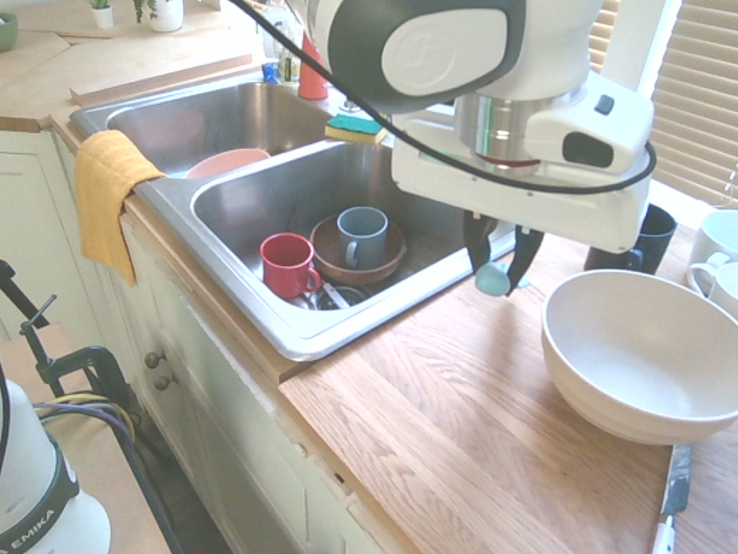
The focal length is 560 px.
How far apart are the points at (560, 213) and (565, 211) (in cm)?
0.5
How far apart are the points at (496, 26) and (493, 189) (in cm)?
16.3
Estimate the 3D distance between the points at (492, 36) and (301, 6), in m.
0.123
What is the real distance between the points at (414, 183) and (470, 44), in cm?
19.3
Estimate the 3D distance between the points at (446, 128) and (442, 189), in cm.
5.9
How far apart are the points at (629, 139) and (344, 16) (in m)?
0.191
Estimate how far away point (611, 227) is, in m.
0.394
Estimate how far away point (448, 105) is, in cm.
42.7
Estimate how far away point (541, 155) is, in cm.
36.7
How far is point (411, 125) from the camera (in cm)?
44.1
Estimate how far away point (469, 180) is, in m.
0.442
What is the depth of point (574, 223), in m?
0.410
